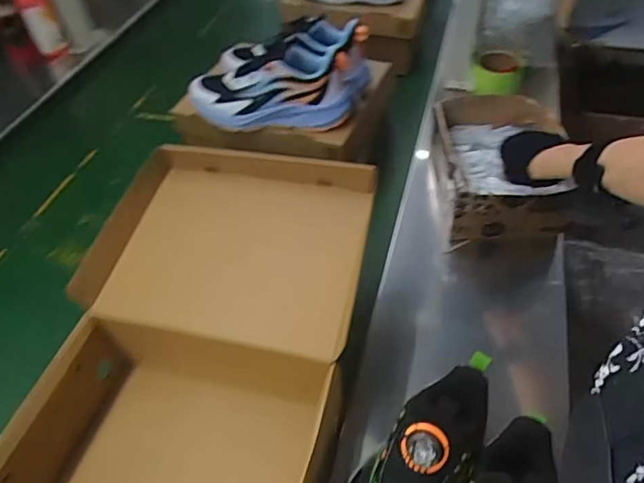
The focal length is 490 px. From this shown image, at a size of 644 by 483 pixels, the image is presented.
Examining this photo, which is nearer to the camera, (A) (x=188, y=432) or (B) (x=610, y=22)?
(A) (x=188, y=432)

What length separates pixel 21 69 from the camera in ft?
3.89

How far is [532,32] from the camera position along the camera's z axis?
911 millimetres

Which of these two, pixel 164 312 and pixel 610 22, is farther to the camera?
pixel 610 22

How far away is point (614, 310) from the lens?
881 millimetres

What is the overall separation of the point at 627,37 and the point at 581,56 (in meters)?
0.18

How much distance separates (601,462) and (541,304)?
56.2cm

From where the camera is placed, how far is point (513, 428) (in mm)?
438

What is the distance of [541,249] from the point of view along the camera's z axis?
727 millimetres

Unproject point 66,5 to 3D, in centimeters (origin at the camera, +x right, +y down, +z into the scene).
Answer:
(-58.1, -53.6, 110.8)

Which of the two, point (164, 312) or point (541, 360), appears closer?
point (164, 312)

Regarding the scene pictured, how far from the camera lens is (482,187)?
75.1cm

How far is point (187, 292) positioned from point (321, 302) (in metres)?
0.17

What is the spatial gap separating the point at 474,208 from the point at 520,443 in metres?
0.32

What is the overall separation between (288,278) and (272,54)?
1.026 ft

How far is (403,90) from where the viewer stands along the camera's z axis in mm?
1114

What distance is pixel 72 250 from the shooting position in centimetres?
77.9

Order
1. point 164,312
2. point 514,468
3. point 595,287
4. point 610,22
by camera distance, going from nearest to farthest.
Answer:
point 514,468
point 164,312
point 595,287
point 610,22

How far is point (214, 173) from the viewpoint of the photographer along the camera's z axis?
657 mm

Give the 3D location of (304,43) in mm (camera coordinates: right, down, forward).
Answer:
(-25, -293, 726)

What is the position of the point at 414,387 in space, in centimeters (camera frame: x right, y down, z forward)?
(14.1, 22.3, 75.6)

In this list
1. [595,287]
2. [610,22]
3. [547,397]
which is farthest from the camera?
[610,22]

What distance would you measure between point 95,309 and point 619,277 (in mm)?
832
